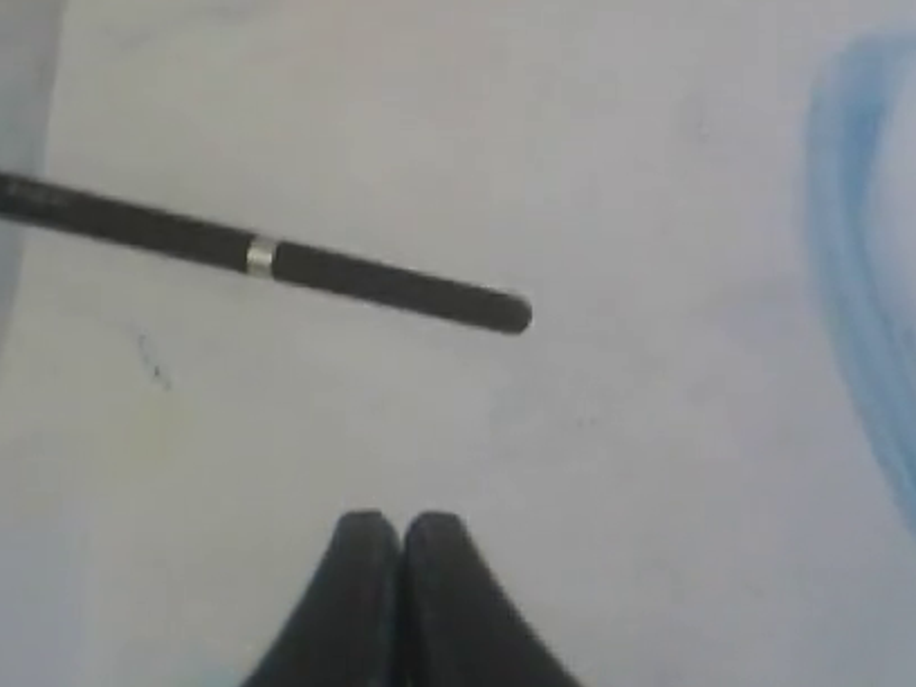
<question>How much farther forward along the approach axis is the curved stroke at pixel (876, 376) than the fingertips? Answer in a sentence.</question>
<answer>The along-axis distance from the fingertips to the curved stroke at pixel (876, 376) works out to 135 millimetres.</answer>
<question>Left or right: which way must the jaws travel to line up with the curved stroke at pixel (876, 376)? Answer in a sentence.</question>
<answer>To reach the curved stroke at pixel (876, 376), the hand has to go right.</answer>
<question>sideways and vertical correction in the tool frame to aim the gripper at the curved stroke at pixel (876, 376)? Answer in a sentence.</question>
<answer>To center the curved stroke at pixel (876, 376) on the tool axis, the gripper moves 116 millimetres right and 33 millimetres down.</answer>
